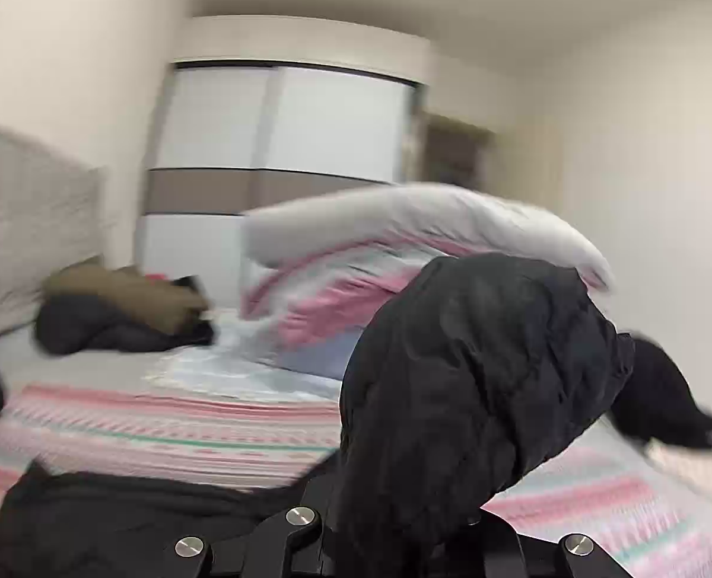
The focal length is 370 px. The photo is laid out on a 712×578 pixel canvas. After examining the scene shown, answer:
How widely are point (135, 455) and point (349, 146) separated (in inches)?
87.13

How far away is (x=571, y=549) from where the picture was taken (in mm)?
50

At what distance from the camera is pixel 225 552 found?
0.062 m

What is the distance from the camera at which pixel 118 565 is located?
21.0 cm

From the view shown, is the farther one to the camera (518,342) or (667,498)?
(667,498)

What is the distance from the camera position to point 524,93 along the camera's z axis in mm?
2452

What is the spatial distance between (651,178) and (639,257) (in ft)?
1.438

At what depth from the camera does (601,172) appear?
173.3 centimetres

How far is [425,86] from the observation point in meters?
2.291

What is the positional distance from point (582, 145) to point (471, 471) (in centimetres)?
248.8

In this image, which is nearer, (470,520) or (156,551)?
(470,520)

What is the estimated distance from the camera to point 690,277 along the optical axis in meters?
1.145

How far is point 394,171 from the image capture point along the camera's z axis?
2.357 meters

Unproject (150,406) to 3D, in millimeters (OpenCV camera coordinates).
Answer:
(-400, 207, 597)

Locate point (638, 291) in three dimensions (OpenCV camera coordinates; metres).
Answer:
(1.421, -0.050, 1.462)

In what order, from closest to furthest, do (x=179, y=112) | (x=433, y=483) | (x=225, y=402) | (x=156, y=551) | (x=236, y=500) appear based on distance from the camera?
1. (x=433, y=483)
2. (x=156, y=551)
3. (x=236, y=500)
4. (x=225, y=402)
5. (x=179, y=112)

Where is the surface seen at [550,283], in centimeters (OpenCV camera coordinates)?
(4.3, -0.2, 7.3)

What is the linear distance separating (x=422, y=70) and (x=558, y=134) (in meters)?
1.034

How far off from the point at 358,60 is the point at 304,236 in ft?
6.530

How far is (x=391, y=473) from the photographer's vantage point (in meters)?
0.064

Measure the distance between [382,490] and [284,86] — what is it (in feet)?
8.479

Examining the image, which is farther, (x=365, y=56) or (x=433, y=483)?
(x=365, y=56)

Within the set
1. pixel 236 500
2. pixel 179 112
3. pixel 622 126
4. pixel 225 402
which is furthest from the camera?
pixel 179 112
